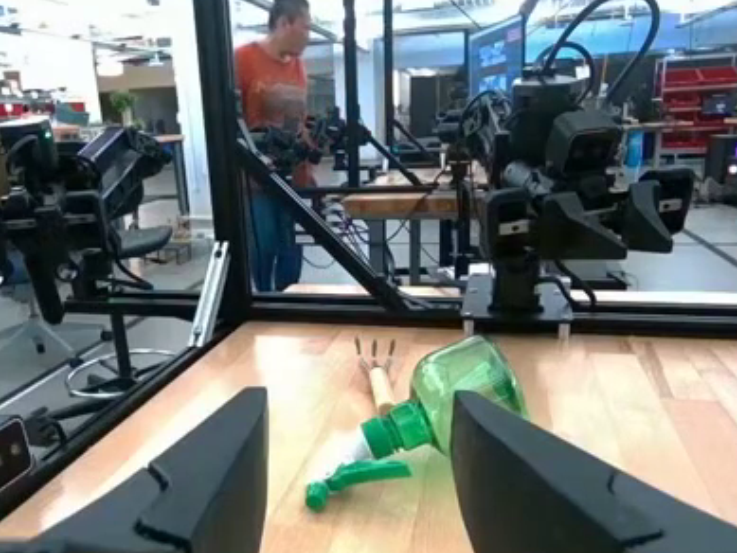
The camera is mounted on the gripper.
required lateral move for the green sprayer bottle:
Right.
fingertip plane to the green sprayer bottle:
31 cm.
